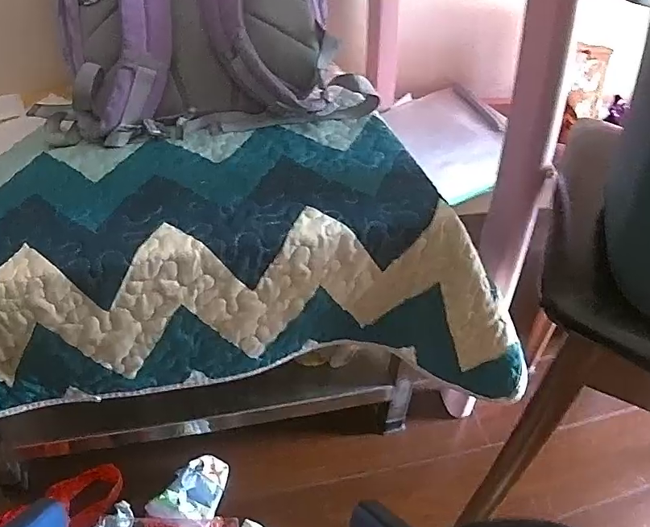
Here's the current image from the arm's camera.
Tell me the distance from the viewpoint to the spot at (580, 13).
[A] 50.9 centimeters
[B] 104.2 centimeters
A

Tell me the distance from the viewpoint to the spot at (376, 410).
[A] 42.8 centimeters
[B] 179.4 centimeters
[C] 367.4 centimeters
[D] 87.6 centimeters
D

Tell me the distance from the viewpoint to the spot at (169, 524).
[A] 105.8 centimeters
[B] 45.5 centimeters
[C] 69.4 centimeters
C

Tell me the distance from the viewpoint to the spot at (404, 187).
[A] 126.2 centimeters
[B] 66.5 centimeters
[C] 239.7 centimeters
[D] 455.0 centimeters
B

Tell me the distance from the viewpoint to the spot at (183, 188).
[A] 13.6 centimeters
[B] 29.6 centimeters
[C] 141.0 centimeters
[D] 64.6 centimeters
D

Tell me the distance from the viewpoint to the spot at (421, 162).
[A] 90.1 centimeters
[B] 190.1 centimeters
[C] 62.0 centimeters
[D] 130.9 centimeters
A

